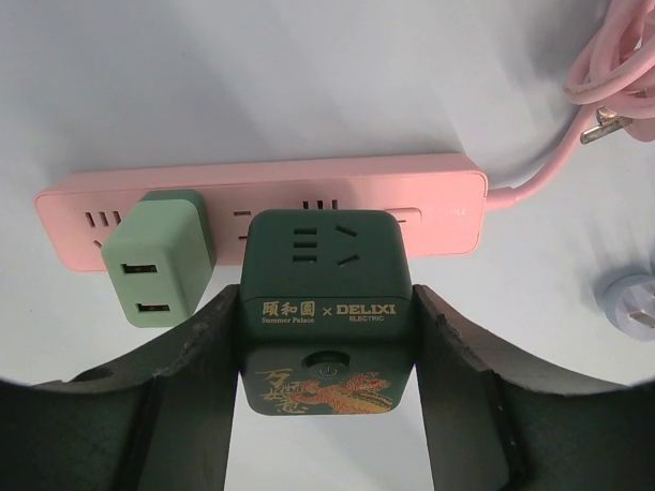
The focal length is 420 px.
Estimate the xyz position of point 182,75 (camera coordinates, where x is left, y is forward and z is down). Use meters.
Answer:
(0.064, 0.186, -0.075)

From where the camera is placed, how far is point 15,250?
0.234 metres

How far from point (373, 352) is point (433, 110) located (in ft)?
0.404

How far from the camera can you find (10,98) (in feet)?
0.626

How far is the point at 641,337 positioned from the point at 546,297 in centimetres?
5.4

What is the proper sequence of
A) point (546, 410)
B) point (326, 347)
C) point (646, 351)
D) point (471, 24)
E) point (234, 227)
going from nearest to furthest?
point (546, 410), point (326, 347), point (471, 24), point (234, 227), point (646, 351)

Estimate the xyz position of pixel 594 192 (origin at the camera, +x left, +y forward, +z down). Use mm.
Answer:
(-141, 216, -28)

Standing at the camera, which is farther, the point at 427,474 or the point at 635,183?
the point at 427,474

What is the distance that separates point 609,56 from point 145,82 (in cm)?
19.4

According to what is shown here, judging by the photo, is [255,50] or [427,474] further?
[427,474]

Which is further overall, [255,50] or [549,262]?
[549,262]

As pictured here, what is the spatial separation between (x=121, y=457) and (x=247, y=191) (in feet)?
0.474

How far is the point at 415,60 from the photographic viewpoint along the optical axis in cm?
18.2

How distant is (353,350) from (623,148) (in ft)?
0.589

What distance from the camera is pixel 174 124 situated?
0.197 meters

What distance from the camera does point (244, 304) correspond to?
123 mm

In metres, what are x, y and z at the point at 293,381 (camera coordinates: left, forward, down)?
(0.011, 0.132, 0.043)

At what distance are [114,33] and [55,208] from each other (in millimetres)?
83

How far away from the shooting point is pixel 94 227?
201mm

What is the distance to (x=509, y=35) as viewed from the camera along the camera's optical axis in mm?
177

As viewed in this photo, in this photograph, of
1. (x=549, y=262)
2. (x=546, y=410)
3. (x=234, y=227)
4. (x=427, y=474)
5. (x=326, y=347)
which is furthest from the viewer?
(x=427, y=474)

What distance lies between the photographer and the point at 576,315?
262 millimetres

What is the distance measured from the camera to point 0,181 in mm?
213
